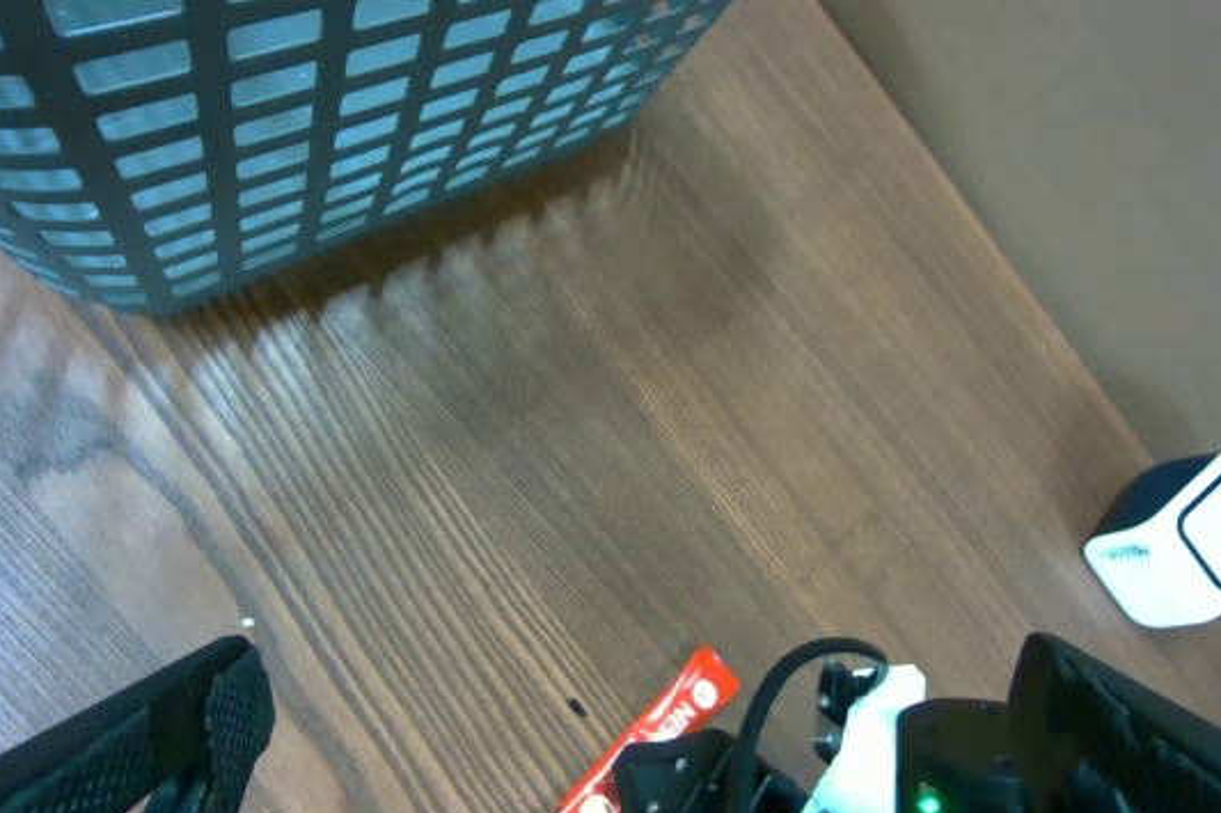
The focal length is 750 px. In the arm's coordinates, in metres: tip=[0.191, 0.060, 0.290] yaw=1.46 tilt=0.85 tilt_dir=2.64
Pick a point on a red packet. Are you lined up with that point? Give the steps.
Red packet: pixel (702, 688)
Spot straight below the gripper: (389, 654)
Offset right in the picture ≈ 0.170 m
Offset up in the picture ≈ -0.017 m
Picture right, in the arm's axes = (cos(yaw), sin(yaw)) = (cos(1.46), sin(1.46)) = (0.111, 0.994)
Picture up, in the arm's axes = (-sin(yaw), cos(yaw)) = (-0.994, 0.111)
Move = offset right · picture right + offset up · picture up = 0.170 · (0.111, 0.994) + (-0.017) · (-0.994, 0.111) = (0.036, 0.167) m
Goal = tip + move = (0.191, 0.060) + (0.036, 0.167) = (0.227, 0.227) m
Distance to move = √(0.036² + 0.167²) = 0.171 m
Lined up (within 0.02 m)? 0.171 ≥ 0.02, so no
